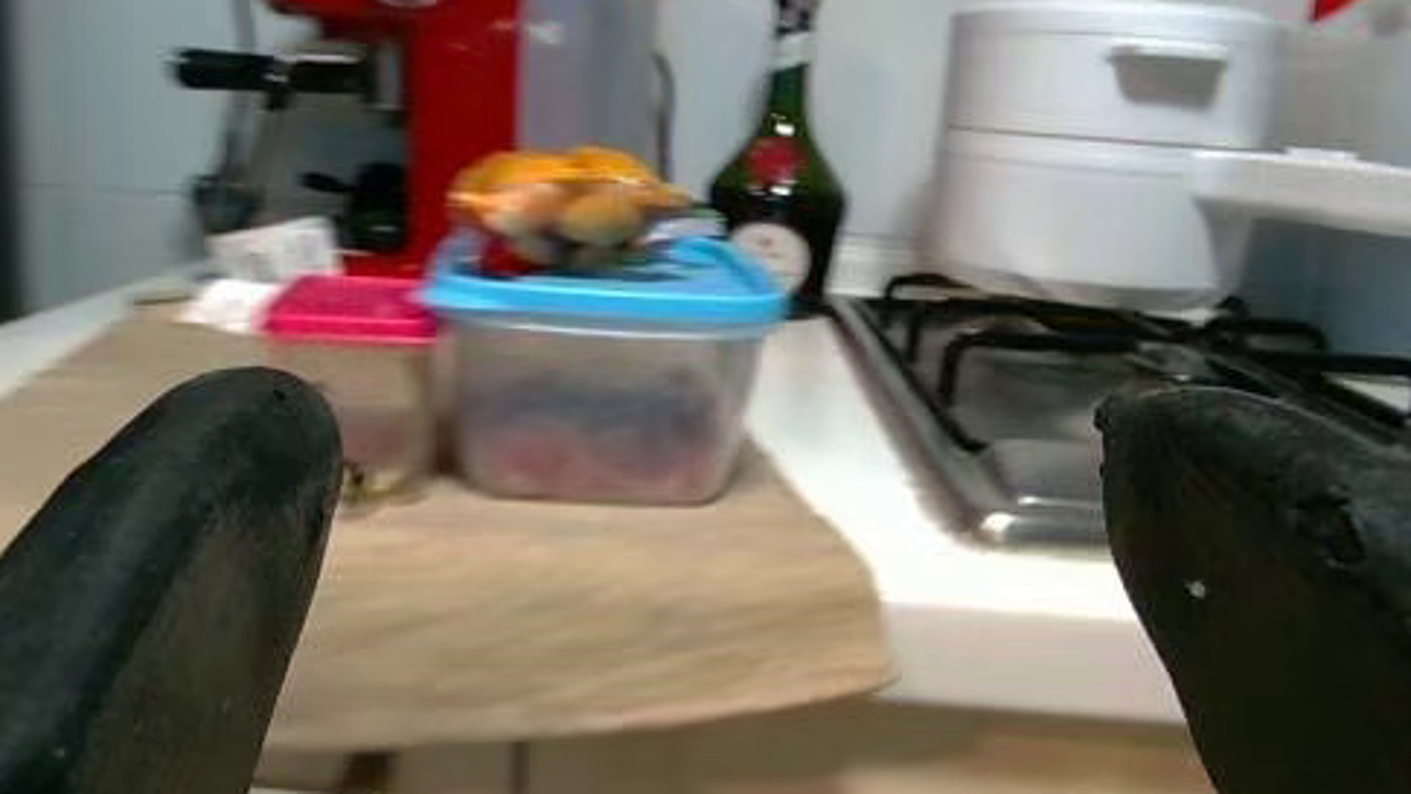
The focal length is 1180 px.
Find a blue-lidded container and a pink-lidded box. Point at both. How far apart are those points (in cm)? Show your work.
Blue-lidded container: pixel (603, 365), depth ≈ 39.4 cm
Pink-lidded box: pixel (347, 324), depth ≈ 39.0 cm
Difference across the image ≈ 8.6 cm
Depth difference = 39.4 − 39.0 = 0.4 cm
Distance = √(difference across the image² + depth difference²) = √(8.6² + 0.4²) = 8.6 cm
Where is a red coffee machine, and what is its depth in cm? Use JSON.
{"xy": [432, 36], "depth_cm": 68.1}
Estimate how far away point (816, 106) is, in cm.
88.5
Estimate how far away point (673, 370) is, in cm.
39.8
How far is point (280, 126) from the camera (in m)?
0.892
